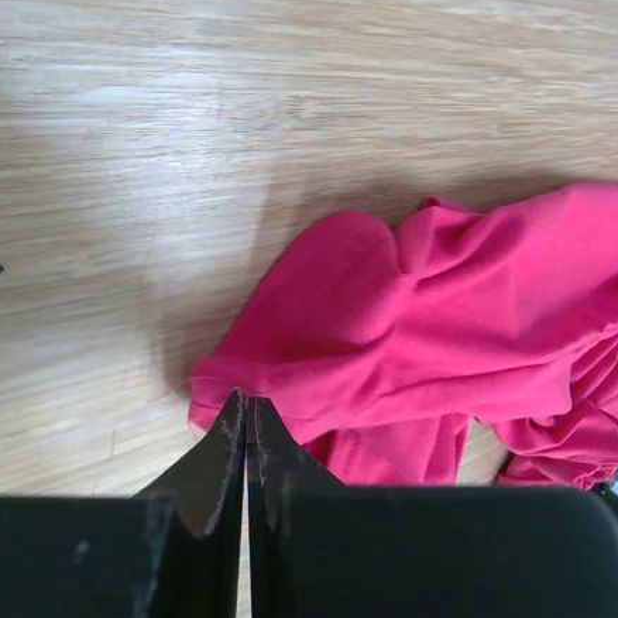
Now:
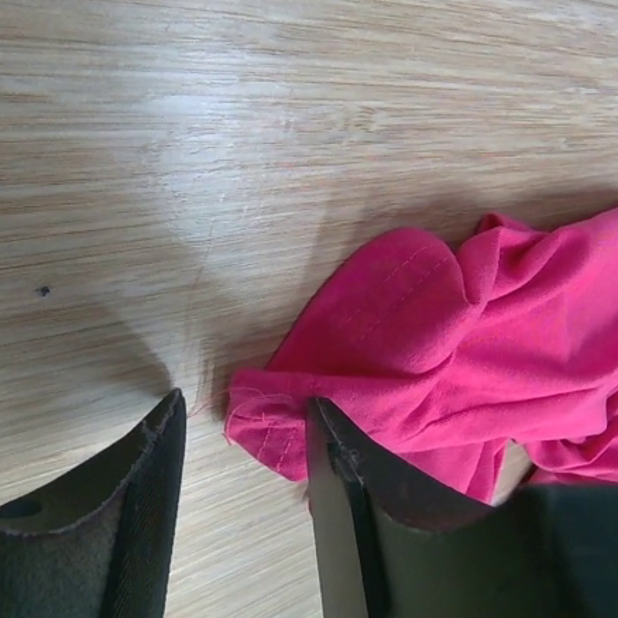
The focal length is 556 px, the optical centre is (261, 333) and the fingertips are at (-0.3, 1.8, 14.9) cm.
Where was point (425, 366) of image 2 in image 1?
[368, 336]
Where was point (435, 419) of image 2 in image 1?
[387, 392]
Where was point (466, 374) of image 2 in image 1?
[414, 348]
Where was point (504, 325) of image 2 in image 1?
[448, 301]
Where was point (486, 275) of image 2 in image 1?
[419, 250]
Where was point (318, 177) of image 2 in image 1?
[255, 162]
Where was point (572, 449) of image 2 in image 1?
[540, 431]
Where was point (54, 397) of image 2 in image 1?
[15, 374]
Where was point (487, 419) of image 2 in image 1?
[440, 393]
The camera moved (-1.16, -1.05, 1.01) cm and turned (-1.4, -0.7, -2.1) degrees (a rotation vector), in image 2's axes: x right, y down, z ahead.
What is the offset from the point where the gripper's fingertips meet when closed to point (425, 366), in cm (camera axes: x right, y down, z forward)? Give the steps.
In image 1: (368, 336)
Lens distortion: small
Without the rotation = (368, 336) rotated by (1.4, 0.7, 2.1) degrees = (375, 326)
Disparity in x = 375 - 425 = -50 px
Pixels from centre = 375 - 261 = 114 px
Depth = (focal length · move right - pixels from centre · move ahead) / disparity = (556 · (-1.16) - 114 · 1.01) / (-50) = (-644.96 - 115.14) / (-50) = -760.1 / (-50) = 15.2 cm
Right of the camera = (x - centre x) · depth / focal length = (425 - 261) · 15.2 / 556 = 4.5 cm
Down from the camera = (y - centre y) · depth / focal length = (366 - 333) · 15.2 / 556 = 0.9 cm
From the fingertips = (right, down, depth) - fingertips = (4.5, 0.9, 15.2) - (-0.3, 1.8, 14.9) = (4.8, -0.9, 0.3) cm
Between the fingers? maybe
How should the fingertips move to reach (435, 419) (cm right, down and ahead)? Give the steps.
In image 1: (387, 392)
Lens distortion: small
Without the rotation = (387, 392) rotated by (1.4, 0.7, 2.1) degrees = (392, 383)
Disparity in x = 392 - 435 = -43 px
Pixels from centre = 392 - 261 = 131 px
Depth = (focal length · move right - pixels from centre · move ahead) / disparity = (556 · (-1.16) - 131 · 1.01) / (-43) = (-644.96 - 132.31) / (-43) = -777.27 / (-43) = 18.1 cm
Right of the camera = (x - centre x) · depth / focal length = (435 - 261) · 18.1 / 556 = 5.7 cm
Down from the camera = (y - centre y) · depth / focal length = (419 - 333) · 18.1 / 556 = 2.8 cm
From the fingertips = (right, down, depth) - fingertips = (5.7, 2.8, 18.1) - (-0.3, 1.8, 14.9) = (6.0, 1.0, 3.2) cm
Between the fingers? no
